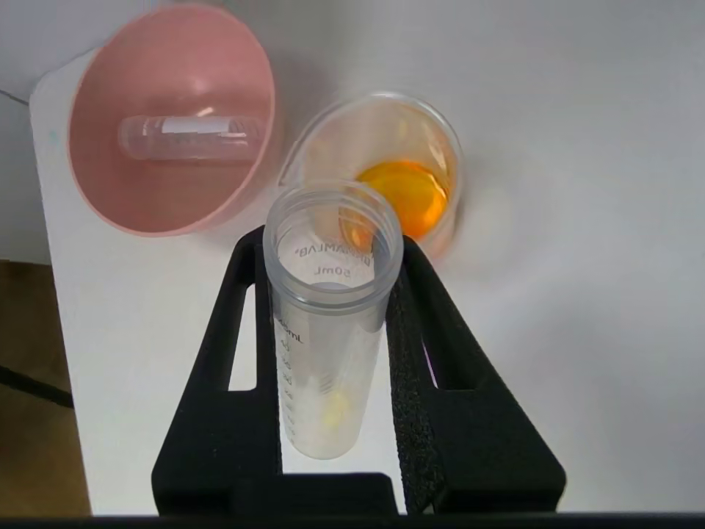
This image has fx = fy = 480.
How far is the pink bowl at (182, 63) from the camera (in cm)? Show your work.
Real size ≈ 13.9 cm
Edges: (69, 126), (275, 114)
Size in pixels = √((275 - 69)² + (126 - 114)²) = 206 px
Depth = focal length × real size / size in pixels = 480 × 13.9 / 206 = 32.4 cm
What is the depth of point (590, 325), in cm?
27.7
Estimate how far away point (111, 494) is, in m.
0.38
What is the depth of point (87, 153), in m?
0.32
